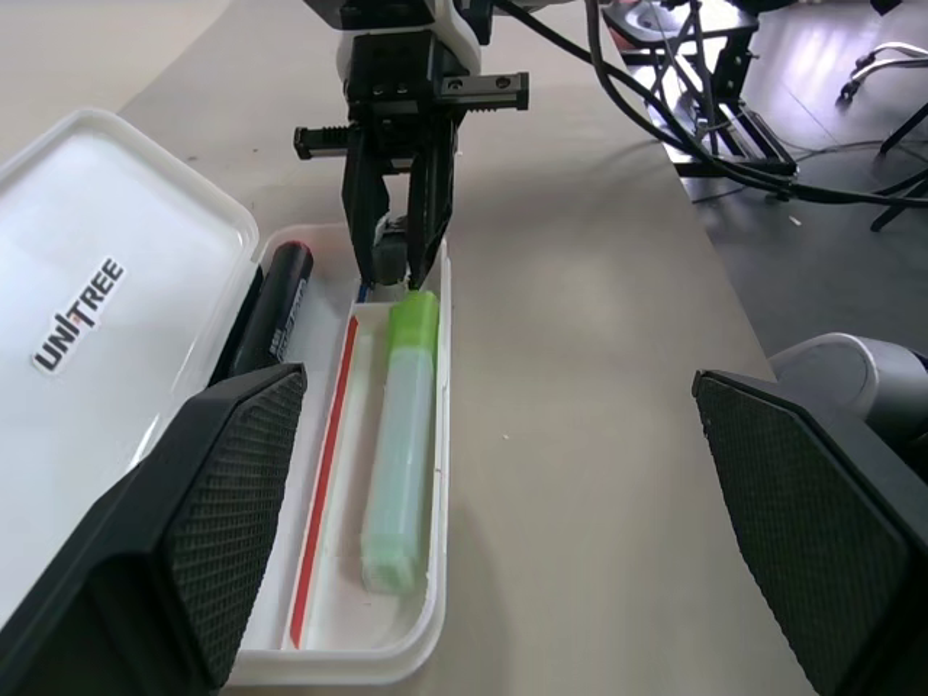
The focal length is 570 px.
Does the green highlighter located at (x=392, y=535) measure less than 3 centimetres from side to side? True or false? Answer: True.
